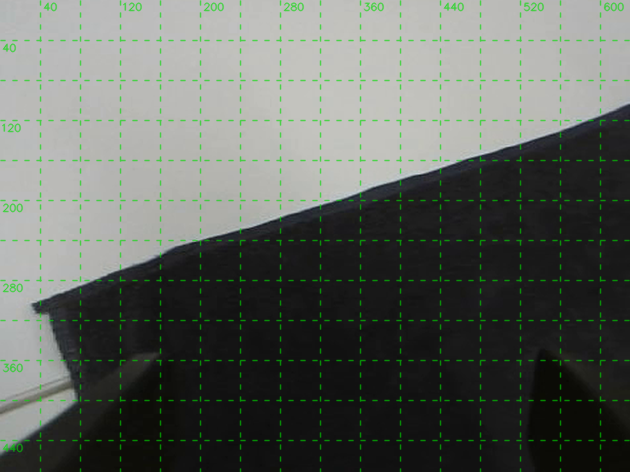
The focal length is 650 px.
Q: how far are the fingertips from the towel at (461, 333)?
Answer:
About 12.2 cm.
